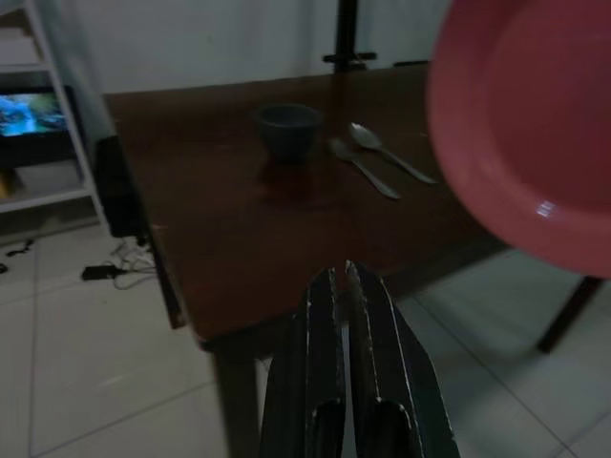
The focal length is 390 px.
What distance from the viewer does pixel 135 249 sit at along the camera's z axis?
1360 millimetres

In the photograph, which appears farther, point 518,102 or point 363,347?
point 518,102

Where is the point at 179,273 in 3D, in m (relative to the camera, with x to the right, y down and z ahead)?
(-0.123, 0.043, 0.370)

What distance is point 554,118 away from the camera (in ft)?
0.722

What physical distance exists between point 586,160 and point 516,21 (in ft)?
0.290

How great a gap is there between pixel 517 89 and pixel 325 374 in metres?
0.227

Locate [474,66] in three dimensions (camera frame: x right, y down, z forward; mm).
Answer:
(103, -102, 244)

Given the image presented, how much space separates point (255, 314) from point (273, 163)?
0.271 meters

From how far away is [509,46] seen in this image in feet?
0.750

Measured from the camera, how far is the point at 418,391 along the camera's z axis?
0.223 feet

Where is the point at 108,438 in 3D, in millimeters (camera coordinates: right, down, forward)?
(-446, 465, 863)

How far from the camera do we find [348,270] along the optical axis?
10.1cm

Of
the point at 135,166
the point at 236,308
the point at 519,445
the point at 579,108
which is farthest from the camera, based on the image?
the point at 519,445

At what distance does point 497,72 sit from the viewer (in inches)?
9.30

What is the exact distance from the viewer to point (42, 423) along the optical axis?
0.883 metres

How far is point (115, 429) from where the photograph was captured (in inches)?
34.56

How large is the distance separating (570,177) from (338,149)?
1.297 ft

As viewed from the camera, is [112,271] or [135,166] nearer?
[135,166]

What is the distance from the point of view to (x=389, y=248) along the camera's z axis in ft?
1.314

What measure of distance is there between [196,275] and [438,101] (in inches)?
10.08

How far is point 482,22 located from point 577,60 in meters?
0.058

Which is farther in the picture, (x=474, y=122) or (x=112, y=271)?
(x=112, y=271)

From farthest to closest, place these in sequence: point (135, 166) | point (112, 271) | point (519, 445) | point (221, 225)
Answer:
point (112, 271) > point (519, 445) > point (135, 166) > point (221, 225)
